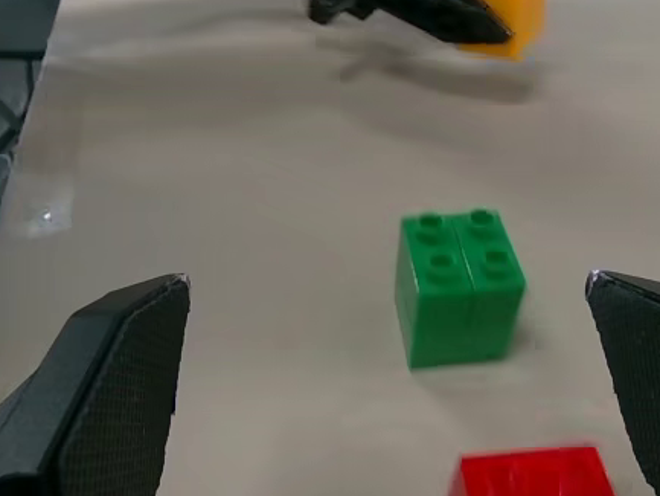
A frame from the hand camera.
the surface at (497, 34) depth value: 253 mm
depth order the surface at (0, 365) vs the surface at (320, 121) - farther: The surface at (320, 121)
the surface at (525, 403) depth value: 174 mm
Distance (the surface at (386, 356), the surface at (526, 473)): 70 mm
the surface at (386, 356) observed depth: 187 mm
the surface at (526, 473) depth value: 121 mm
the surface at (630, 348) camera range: 89 mm
